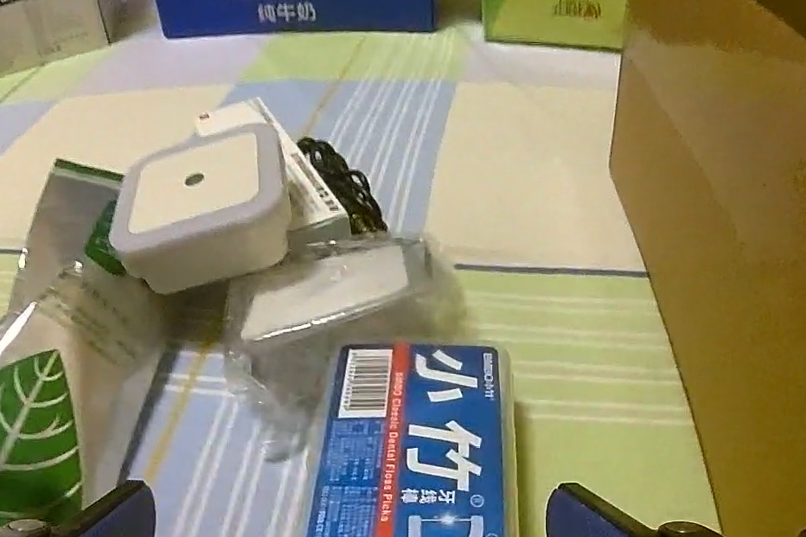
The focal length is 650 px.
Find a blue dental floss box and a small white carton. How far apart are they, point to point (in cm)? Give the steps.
Blue dental floss box: at (413, 481), depth ≈ 16.0 cm
Small white carton: at (312, 183), depth ≈ 26.4 cm
Difference across the image ≈ 10.5 cm
Depth difference = 26.4 − 16.0 = 10.4 cm
Total distance = √(difference across the image² + depth difference²) = √(10.5² + 10.4²) = 14.8 cm
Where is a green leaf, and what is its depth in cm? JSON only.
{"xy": [41, 368], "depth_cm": 19.0}
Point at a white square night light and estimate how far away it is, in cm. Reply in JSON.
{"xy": [201, 208], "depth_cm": 21.6}
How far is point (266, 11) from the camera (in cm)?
45.2
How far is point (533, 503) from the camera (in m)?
0.185
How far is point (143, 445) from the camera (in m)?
0.214
